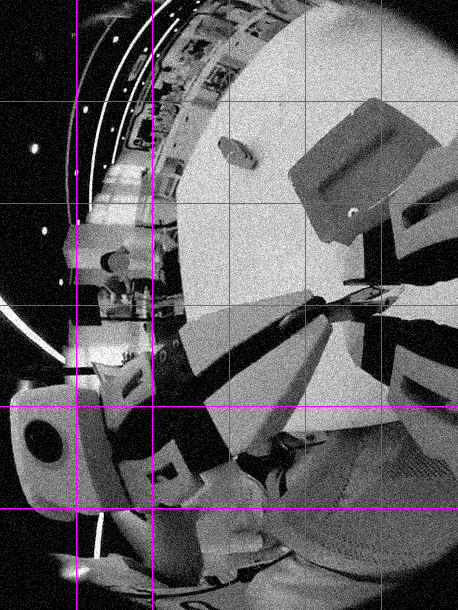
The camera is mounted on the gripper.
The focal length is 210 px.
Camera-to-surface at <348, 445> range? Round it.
18 cm

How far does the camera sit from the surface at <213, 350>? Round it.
7 cm

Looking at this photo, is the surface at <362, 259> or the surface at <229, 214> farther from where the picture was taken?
the surface at <229, 214>

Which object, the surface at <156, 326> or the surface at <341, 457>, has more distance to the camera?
the surface at <156, 326>

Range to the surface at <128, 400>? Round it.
8 cm

